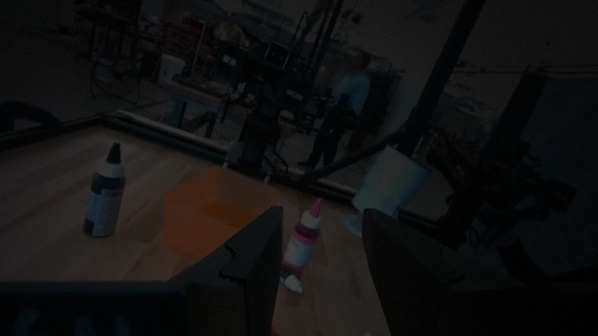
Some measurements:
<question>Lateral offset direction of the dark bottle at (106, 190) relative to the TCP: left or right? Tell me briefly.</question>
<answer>Confirmed: left.</answer>
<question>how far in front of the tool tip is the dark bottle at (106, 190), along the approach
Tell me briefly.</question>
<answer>22.5 centimeters in the pointing direction.</answer>
